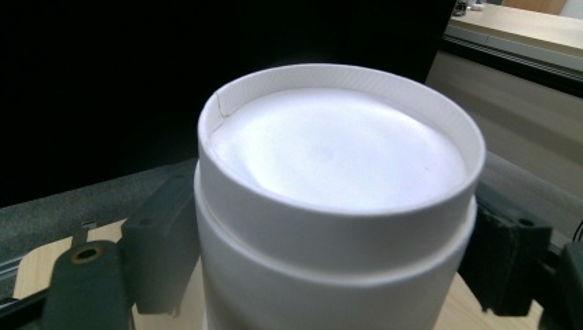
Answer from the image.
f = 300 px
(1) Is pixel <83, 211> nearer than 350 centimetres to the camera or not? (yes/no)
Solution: yes
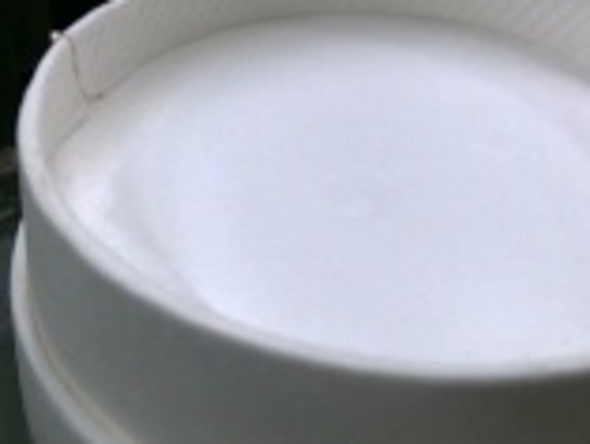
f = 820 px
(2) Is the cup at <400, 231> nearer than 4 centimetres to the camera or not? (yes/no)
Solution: no
